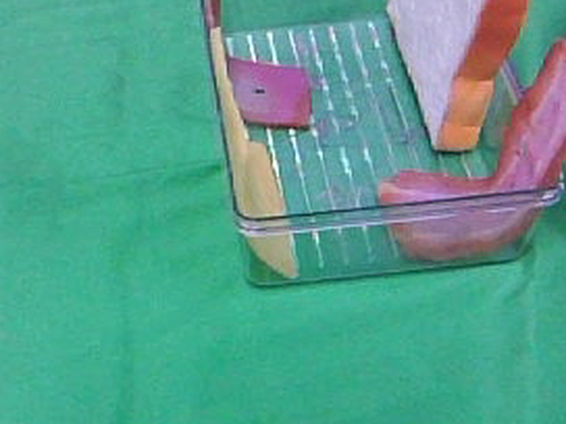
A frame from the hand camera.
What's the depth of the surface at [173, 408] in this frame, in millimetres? Approximately 407 millimetres.
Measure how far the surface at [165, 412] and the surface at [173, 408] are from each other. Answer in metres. That's roughly 0.004 metres.
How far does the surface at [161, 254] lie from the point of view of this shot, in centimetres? The surface at [161, 254] sits about 45.7 centimetres away.
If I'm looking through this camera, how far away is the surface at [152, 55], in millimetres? The depth is 544 millimetres.
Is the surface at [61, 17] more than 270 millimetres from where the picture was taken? yes
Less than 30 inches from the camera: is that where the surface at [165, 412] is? yes
